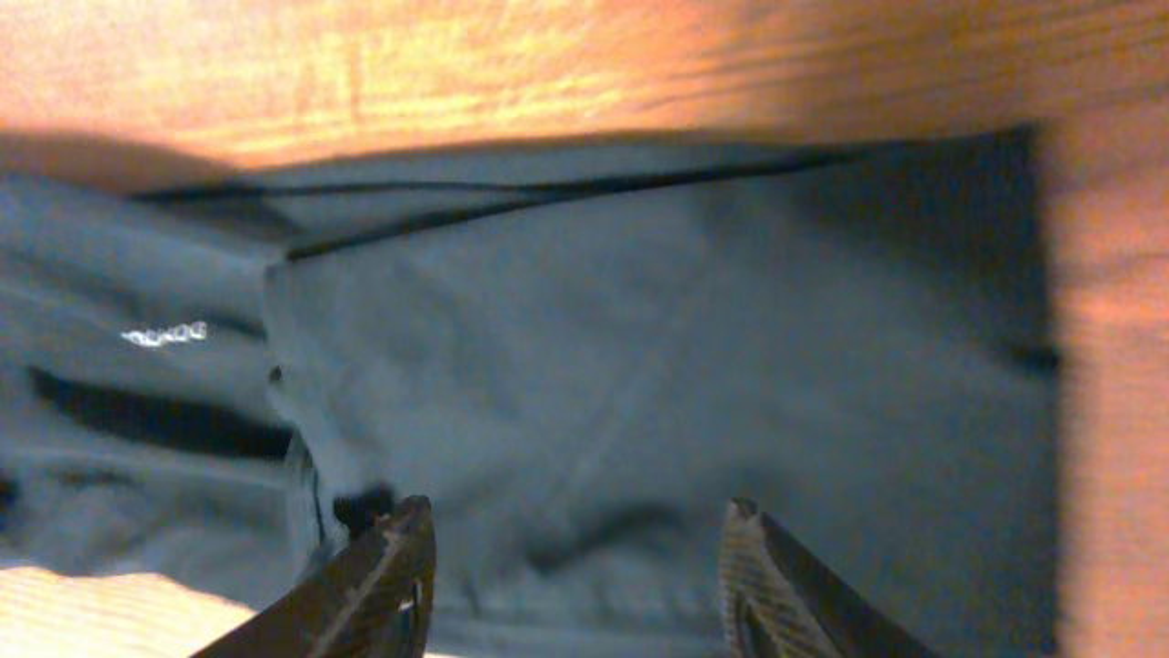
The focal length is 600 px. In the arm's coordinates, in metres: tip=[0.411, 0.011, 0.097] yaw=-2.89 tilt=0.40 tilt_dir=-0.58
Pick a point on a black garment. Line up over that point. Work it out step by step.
Black garment: pixel (590, 339)
Where the gripper would land: (663, 398)
Error right in the image ~ -0.023 m
Error up in the image ~ 0.017 m
Image right, in the arm's axes = (cos(yaw), sin(yaw)) = (cos(-2.89), sin(-2.89)) = (-0.969, -0.249)
Image up, in the arm's axes = (-sin(yaw), cos(yaw)) = (0.249, -0.969)
Move = error right * image right + error up * image up = -0.023 * (-0.969, -0.249) + 0.017 * (0.249, -0.969) = (0.027, -0.011) m
Target = tip + move = (0.411, 0.011) + (0.027, -0.011) = (0.438, 0.000) m
Length of the move = sqrt(0.027**2 + (-0.011)**2) = 0.029 m
Lined up to begin with (within 0.02 m)? 0.029 >= 0.02, so no
